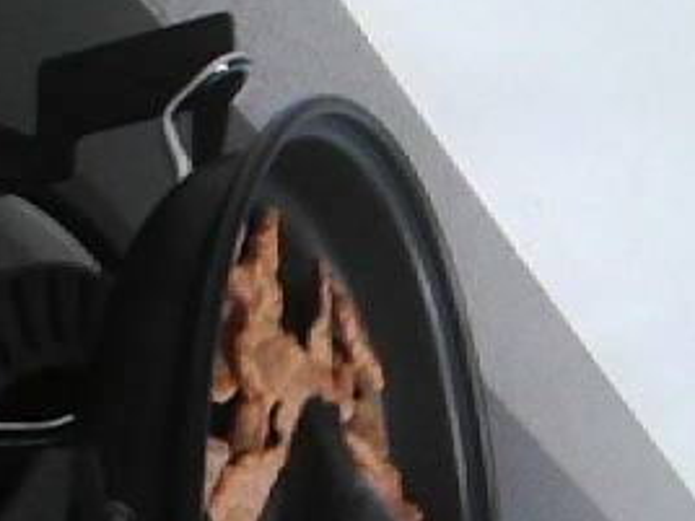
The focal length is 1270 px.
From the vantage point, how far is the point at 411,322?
297 millimetres

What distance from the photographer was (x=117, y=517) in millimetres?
118

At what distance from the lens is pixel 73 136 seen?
27.5cm

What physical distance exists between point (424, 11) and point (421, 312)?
0.25 m

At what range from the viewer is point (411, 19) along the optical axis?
52.0 cm

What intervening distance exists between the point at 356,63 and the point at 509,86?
8.0 cm

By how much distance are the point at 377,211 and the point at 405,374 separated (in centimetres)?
3.9

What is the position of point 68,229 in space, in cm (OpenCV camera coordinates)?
(-6.4, -0.7, 28.9)

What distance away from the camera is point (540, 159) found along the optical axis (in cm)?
60.7

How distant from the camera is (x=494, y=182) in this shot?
0.63 metres

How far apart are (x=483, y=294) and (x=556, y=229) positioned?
0.07 meters

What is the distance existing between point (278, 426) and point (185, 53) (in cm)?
8.1

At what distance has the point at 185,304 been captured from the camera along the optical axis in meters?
0.20

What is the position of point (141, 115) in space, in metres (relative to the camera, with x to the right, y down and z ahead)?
(-0.044, -0.031, 0.267)

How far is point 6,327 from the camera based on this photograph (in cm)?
23.1

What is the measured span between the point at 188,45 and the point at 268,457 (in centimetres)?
8.9

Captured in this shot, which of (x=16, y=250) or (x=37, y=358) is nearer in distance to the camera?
(x=37, y=358)

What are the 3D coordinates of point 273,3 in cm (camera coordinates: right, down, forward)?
(-2.6, -9.0, 44.8)

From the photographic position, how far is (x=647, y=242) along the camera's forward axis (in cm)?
66.7
